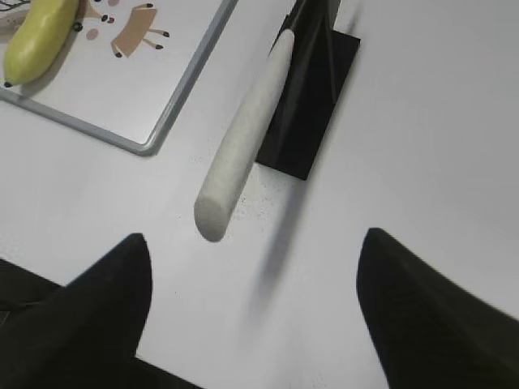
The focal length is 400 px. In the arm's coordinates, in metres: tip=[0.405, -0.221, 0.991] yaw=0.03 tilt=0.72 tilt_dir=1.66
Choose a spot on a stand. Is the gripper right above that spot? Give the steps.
Stand: at (311, 97)
Going straight down, the gripper lands at: (265, 285)
Offset right in the image ~ 0.044 m
Offset up in the image ~ 0.162 m
Image right, in the arm's axes = (cos(yaw), sin(yaw)) = (cos(0.03), sin(0.03)) = (1.000, 0.030)
Image up, in the arm's axes = (-sin(yaw), cos(yaw)) = (-0.030, 1.000)
Move = offset right * image right + offset up * image up = 0.044 * (1.000, 0.030) + 0.162 * (-0.030, 1.000) = (0.039, 0.163) m
Target = tip + move = (0.405, -0.221) + (0.039, 0.163) = (0.444, -0.058) m
Distance to move = sqrt(0.039**2 + 0.163**2) = 0.168 m
Lined up (within 0.02 m)? 0.168 >= 0.02, so no
